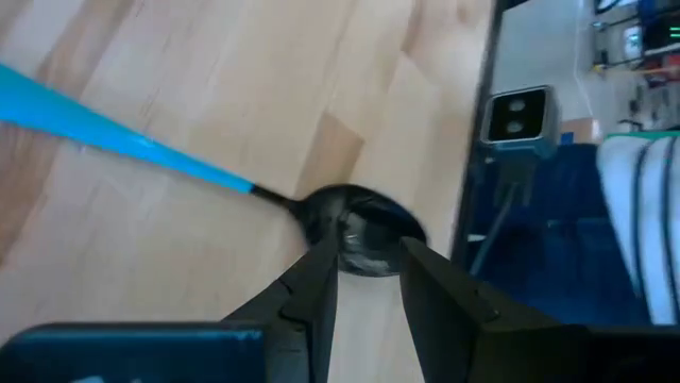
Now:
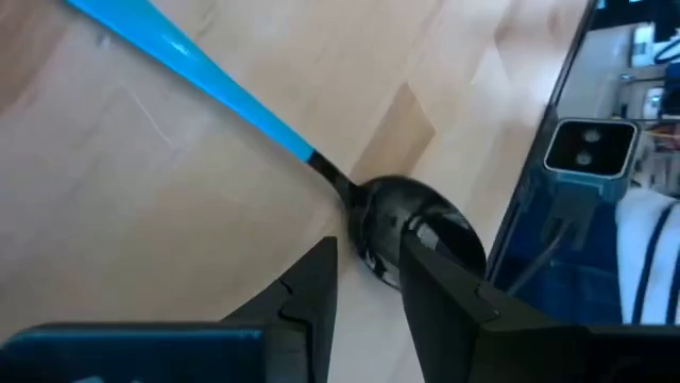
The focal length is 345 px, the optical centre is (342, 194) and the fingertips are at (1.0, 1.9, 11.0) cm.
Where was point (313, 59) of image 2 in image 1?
[240, 116]
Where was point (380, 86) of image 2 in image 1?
[303, 120]
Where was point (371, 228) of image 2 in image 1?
[318, 231]
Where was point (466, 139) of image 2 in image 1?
[399, 138]
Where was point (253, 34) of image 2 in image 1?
[190, 111]
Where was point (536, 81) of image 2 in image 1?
[460, 69]
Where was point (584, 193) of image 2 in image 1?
[523, 155]
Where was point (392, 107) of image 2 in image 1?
[318, 132]
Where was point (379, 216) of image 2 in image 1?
[322, 220]
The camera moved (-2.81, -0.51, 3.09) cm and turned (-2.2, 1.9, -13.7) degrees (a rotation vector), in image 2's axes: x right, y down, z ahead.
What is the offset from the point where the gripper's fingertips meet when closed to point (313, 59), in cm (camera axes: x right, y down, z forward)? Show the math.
In image 1: (240, 116)
Lens distortion: small
With the camera's turn undone = (240, 116) rotated by (2.2, -1.9, 13.7) degrees = (250, 77)
Parallax in x = 250 − 313 = -63 px
Pixels from centre = 250 − 342 = -92 px
Depth = (focal length × move right − pixels from centre × move ahead) / parallax = (345 × (-2.81) − (-92) × 3.09) / (-63) = (-969.45 − (-284.28)) / (-63) = -685.17 / (-63) = 10.9 cm
Right of the camera = (x − centre x) × depth / focal length = (313 − 342) × 10.9 / 345 = -0.9 cm
Down from the camera = (y − centre y) × depth / focal length = (59 − 194) × 10.9 / 345 = -4.3 cm
Offset = (right, down, depth) − fingertips = (-0.9, -4.3, 10.9) − (1.0, 1.9, 11.0) = (-1.9, -6.2, -0.1) cm
Would closing now pinch that exact spot? no
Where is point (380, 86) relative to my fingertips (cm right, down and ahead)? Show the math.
In image 1: (303, 120)
Lens distortion: small
With the camera's turn undone = (303, 120) rotated by (2.2, -1.9, 13.7) degrees = (312, 97)
Parallax in x = 312 − 380 = -68 px
Pixels from centre = 312 − 342 = -30 px
Depth = (focal length × move right − pixels from centre × move ahead) / parallax = (345 × (-2.81) − (-30) × 3.09) / (-68) = (-969.45 − (-92.7)) / (-68) = -876.75 / (-68) = 12.9 cm
Right of the camera = (x − centre x) × depth / focal length = (380 − 342) × 12.9 / 345 = 1.4 cm
Down from the camera = (y − centre y) × depth / focal length = (86 − 194) × 12.9 / 345 = -4.0 cm
Offset = (right, down, depth) − fingertips = (1.4, -4.0, 12.9) − (1.0, 1.9, 11.0) = (0.4, -5.9, 1.9) cm
Would closing now pinch that exact spot? no
